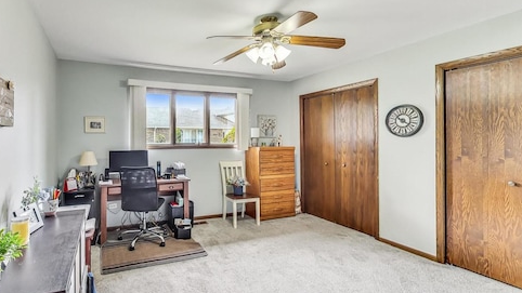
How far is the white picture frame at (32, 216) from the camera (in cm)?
188.9
